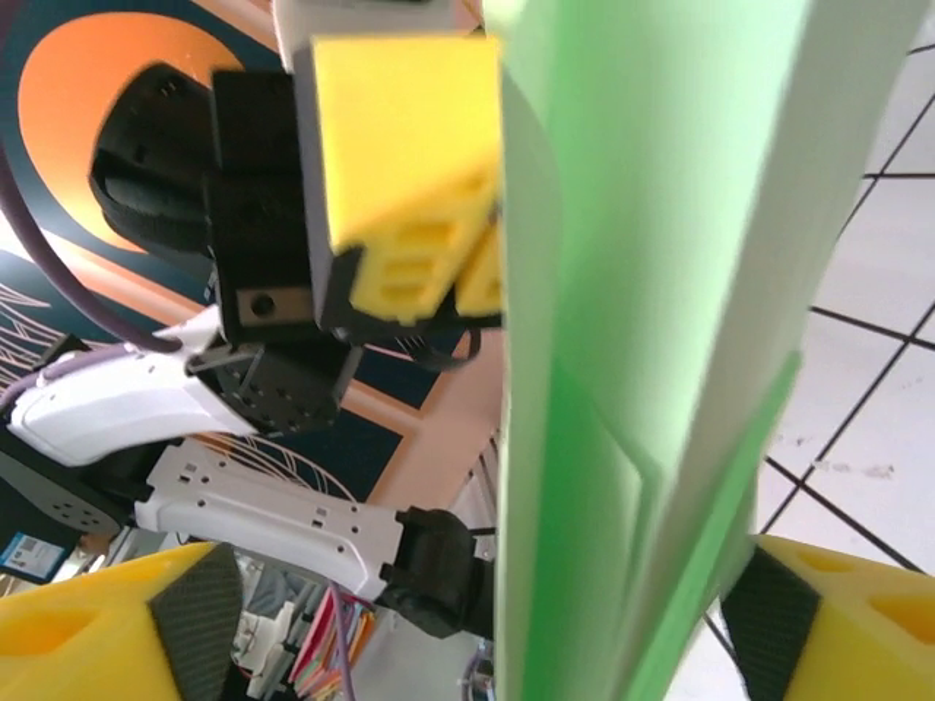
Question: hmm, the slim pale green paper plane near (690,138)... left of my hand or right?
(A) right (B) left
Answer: A

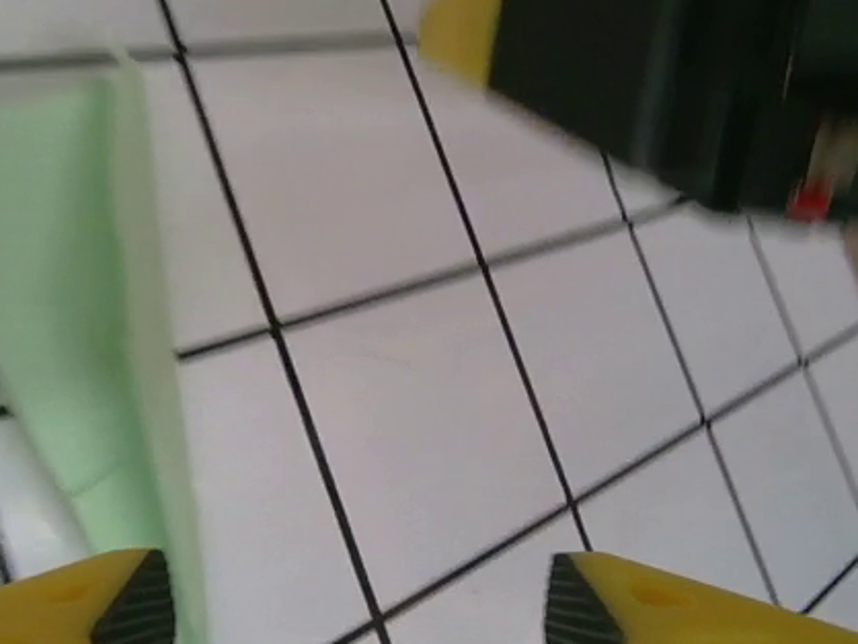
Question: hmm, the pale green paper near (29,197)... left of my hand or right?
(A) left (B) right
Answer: A

